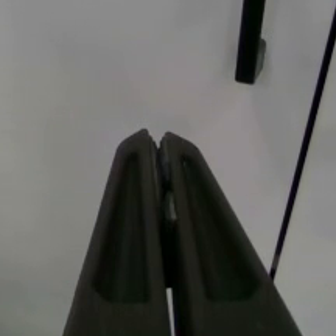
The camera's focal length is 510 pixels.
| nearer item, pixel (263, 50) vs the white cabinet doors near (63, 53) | Pixel (263, 50). |
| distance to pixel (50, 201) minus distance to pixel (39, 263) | -7 centimeters. |
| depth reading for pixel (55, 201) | 43 centimeters. |
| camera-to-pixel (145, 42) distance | 31 centimeters. |
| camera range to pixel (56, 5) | 31 centimeters. |
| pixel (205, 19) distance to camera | 28 centimeters. |
